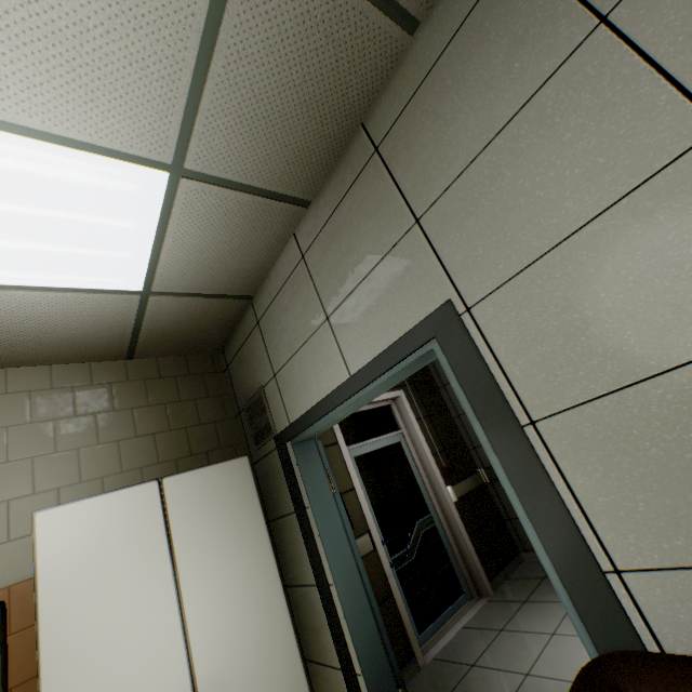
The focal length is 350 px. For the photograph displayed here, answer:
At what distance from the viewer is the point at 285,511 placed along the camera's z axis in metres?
2.67

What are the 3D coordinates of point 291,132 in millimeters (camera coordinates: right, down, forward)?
(-274, -1070, 1733)

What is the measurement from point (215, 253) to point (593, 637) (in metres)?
2.56

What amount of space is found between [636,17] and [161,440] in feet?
11.4

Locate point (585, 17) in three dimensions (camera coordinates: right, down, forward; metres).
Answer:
(0.74, -1.01, 1.07)

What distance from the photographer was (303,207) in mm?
2205

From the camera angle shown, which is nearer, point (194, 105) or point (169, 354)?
point (194, 105)

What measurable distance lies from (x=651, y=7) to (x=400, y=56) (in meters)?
0.96

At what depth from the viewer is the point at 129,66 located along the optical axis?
1.28 metres

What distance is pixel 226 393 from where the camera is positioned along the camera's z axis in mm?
3406

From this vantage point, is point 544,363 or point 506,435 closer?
point 544,363

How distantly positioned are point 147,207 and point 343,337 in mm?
1248

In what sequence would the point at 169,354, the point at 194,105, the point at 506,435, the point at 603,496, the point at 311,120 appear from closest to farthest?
the point at 603,496
the point at 506,435
the point at 194,105
the point at 311,120
the point at 169,354

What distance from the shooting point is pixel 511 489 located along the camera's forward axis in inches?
52.2

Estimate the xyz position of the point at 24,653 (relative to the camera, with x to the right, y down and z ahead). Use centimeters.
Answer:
(-182, 175, 196)

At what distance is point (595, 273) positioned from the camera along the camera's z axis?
108cm

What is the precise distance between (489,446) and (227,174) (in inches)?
71.4

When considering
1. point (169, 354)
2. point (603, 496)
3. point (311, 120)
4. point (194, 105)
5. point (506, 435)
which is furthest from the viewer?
point (169, 354)

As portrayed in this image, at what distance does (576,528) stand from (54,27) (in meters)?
2.37

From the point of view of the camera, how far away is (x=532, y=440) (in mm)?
1251

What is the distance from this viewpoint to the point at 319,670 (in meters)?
2.42

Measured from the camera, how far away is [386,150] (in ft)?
5.60
